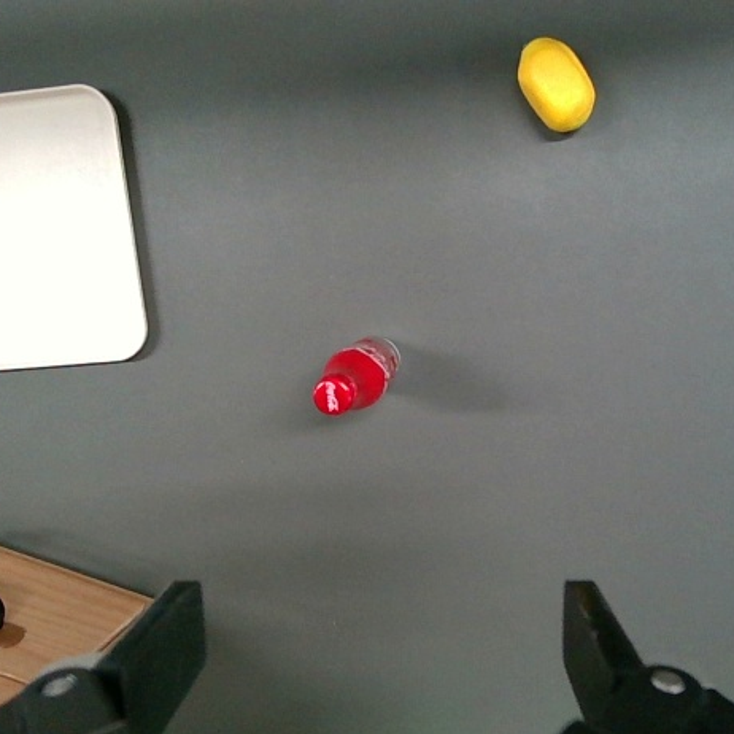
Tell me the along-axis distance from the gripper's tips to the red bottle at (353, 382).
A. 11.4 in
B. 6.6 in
A
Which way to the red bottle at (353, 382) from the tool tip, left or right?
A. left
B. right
A
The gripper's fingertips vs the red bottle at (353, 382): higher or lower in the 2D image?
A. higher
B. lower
B
